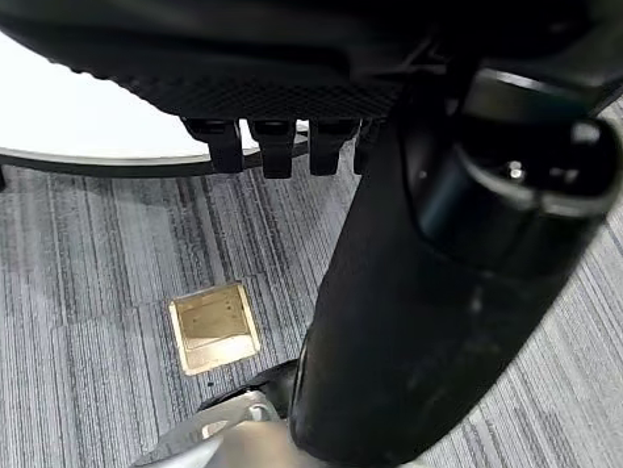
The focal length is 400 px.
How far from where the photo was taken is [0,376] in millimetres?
631

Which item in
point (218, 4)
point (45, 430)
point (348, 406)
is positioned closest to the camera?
point (218, 4)

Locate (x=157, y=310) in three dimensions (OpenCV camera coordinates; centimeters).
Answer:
(-26.1, 13.0, 67.3)

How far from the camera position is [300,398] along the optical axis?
90 millimetres

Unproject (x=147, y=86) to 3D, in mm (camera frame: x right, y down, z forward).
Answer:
(-27, -25, 66)

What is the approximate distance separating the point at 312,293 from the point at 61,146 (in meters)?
0.474

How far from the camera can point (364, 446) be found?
8.2 cm

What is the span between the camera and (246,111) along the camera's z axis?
2.95 inches

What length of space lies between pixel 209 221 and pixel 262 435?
0.608 meters

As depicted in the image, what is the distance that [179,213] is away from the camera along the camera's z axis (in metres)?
0.728

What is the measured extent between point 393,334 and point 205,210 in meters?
0.705

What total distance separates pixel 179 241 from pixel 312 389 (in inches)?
26.46

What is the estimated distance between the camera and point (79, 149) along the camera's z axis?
30.2 centimetres

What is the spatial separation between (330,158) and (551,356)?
0.729 m

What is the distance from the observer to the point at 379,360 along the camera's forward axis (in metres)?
0.066

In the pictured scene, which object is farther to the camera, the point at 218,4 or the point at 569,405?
the point at 569,405

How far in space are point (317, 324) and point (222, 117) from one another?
4.6 centimetres

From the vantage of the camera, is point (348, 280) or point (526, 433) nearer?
point (348, 280)

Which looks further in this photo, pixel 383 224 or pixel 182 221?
pixel 182 221

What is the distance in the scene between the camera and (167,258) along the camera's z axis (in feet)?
2.300

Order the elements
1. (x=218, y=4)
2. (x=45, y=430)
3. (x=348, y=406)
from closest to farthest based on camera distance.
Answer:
(x=218, y=4)
(x=348, y=406)
(x=45, y=430)

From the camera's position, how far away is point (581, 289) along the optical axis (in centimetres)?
75.5

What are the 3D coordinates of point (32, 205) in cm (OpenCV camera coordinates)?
(-50.6, -5.1, 71.8)
